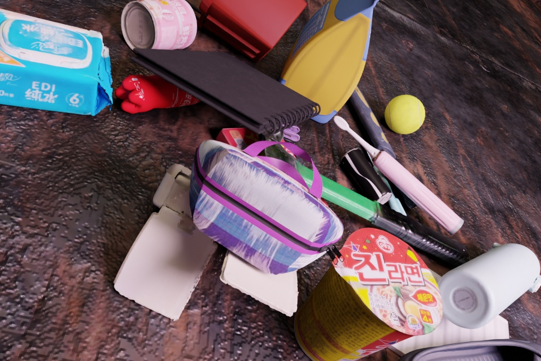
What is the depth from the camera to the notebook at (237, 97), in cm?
59.5
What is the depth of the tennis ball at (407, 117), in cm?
81.5
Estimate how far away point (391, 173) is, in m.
0.648
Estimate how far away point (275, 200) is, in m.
0.395
